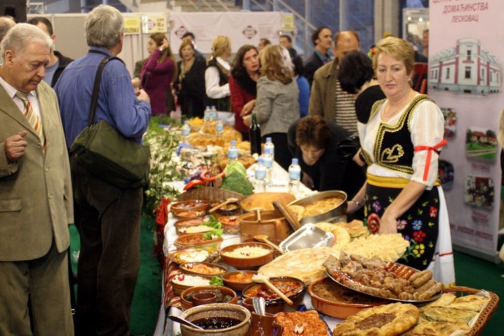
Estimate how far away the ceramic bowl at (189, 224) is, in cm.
296.7
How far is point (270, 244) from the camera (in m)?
2.498
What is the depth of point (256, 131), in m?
5.037
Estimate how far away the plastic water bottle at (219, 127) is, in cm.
543.4
